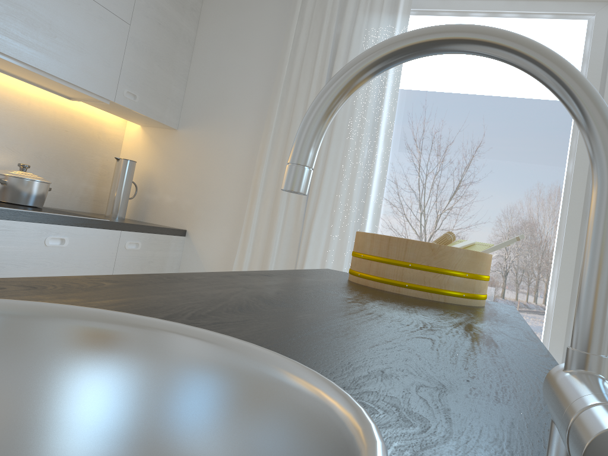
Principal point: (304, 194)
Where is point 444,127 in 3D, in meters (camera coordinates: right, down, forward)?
(0.76, -0.37, 2.85)

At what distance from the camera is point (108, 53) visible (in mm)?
2631

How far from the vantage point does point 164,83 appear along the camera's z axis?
10.2ft

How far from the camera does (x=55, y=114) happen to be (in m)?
2.86

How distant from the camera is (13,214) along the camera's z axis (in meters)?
2.00

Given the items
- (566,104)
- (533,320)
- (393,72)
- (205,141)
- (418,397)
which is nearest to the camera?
(566,104)

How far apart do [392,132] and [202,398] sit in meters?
2.49

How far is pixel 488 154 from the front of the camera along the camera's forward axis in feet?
9.05

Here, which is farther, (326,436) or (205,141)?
(205,141)

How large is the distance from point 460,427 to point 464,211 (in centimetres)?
253

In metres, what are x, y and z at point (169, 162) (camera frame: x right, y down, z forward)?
(-0.84, -0.20, 3.27)

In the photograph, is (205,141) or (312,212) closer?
(312,212)

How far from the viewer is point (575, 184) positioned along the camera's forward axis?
8.46 ft

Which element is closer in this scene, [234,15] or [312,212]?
[312,212]

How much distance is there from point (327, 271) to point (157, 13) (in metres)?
2.01

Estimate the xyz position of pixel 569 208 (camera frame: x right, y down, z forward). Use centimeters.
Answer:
(130, 7, 258)

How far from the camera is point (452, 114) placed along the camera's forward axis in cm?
285

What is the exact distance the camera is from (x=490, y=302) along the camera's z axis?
5.12ft

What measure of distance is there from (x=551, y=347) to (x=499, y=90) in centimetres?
132

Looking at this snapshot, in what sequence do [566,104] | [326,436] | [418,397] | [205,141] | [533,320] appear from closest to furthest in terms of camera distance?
[566,104] → [326,436] → [418,397] → [533,320] → [205,141]

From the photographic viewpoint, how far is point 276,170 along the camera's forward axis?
9.73 feet

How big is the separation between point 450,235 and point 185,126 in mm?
2099

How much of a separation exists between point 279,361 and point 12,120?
267 centimetres
